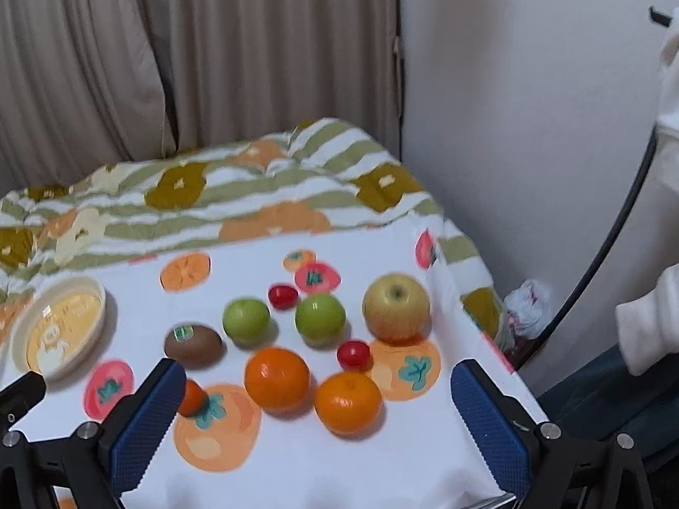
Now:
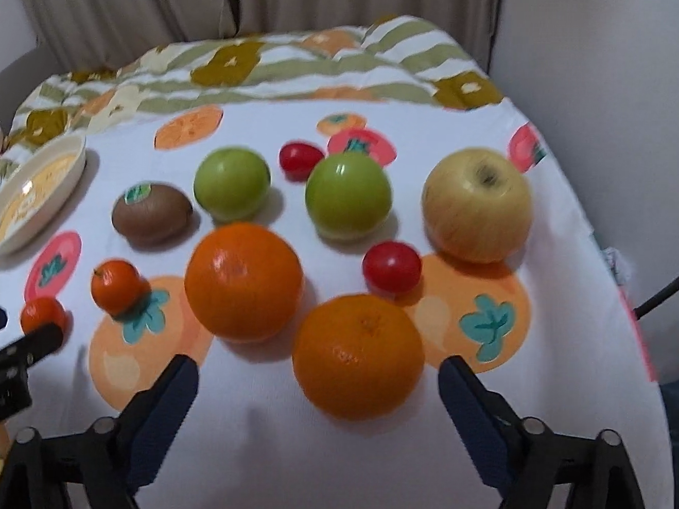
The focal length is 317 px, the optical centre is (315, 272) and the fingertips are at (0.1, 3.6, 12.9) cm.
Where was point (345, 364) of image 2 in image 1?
[346, 405]
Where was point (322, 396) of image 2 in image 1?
[338, 423]
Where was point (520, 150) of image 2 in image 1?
[422, 254]
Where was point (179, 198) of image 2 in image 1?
[211, 333]
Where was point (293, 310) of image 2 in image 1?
[307, 388]
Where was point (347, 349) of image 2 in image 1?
[345, 399]
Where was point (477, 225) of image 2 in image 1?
[395, 321]
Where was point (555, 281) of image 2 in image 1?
[448, 338]
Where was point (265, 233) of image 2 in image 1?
[285, 350]
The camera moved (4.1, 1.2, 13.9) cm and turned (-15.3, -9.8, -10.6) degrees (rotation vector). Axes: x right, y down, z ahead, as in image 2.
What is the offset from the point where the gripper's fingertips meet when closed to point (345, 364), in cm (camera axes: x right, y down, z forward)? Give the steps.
Same point in image 1: (346, 405)
Lens distortion: too large to triangulate
Depth: about 11.7 cm
Right of the camera = (x - centre x) * depth / focal length = (345 - 315) * 11.7 / 317 = 1.1 cm
Down from the camera = (y - centre y) * depth / focal length = (364 - 272) * 11.7 / 317 = 3.4 cm
From the fingertips = (right, down, depth) - fingertips = (1.1, 3.4, 11.7) - (0.1, 3.6, 12.9) = (1.0, -0.2, -1.2) cm
Would closing now pinch that exact spot? yes
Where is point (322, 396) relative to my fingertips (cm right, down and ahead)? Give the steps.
Same point in image 1: (338, 423)
Lens distortion: too large to triangulate
Depth: about 12.1 cm
Right of the camera: about 0.3 cm
Down from the camera: about 5.0 cm
From the fingertips = (right, down, depth) - fingertips = (0.3, 5.0, 12.1) - (0.1, 3.6, 12.9) = (0.2, 1.4, -0.8) cm
Would closing now pinch that exact spot? maybe
